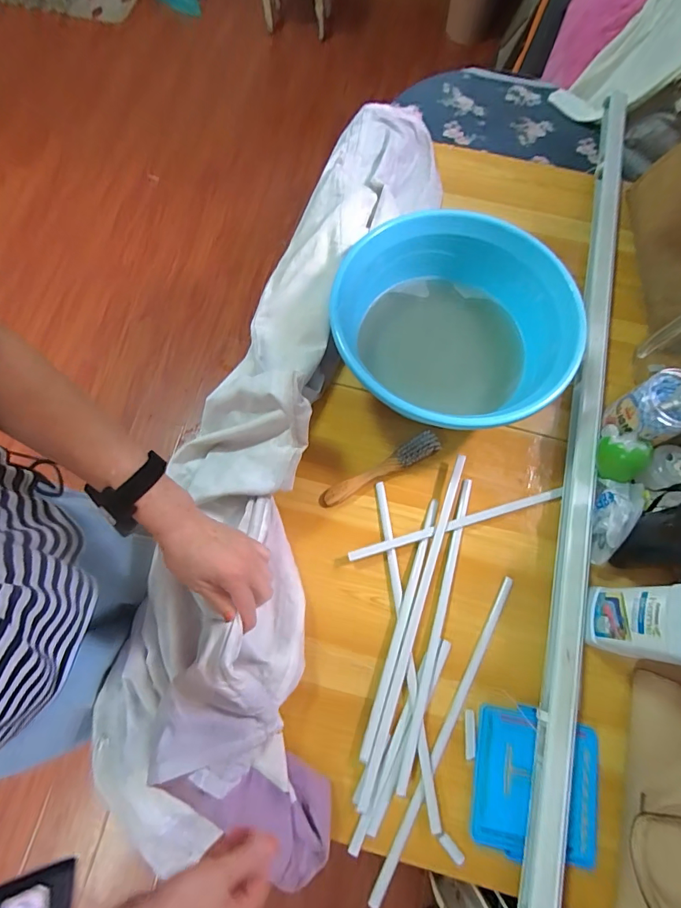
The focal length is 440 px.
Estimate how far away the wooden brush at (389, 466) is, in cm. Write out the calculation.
Opposite edges: (320, 504), (438, 437)
Physical size across the view ≈ 20.7 cm
Size in pixels = √((438 - 320)² + (504 - 437)²) = 136 px
Depth = focal length × physical size / size in pixels = 440 × 20.7 / 136 = 67.0 cm
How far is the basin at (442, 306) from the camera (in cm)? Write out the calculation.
Opposite edges: (329, 322), (587, 324)
Physical size across the view ≈ 40.5 cm
Size in pixels = √((587 - 329)² + (324 - 322)²) = 258 px
Depth = focal length × physical size / size in pixels = 440 × 40.5 / 258 = 69.1 cm
